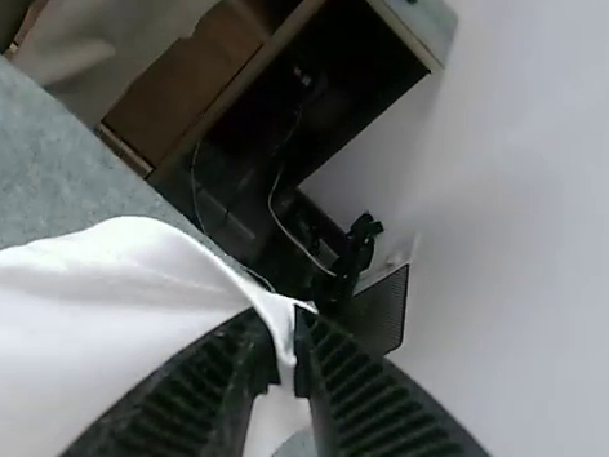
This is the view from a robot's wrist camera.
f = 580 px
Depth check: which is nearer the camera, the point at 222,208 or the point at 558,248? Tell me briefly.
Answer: Closer: the point at 558,248
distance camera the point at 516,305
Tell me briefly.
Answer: Roughly 74.3 cm from the viewpoint.
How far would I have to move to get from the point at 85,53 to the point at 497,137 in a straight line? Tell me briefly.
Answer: About 67.1 cm apart.
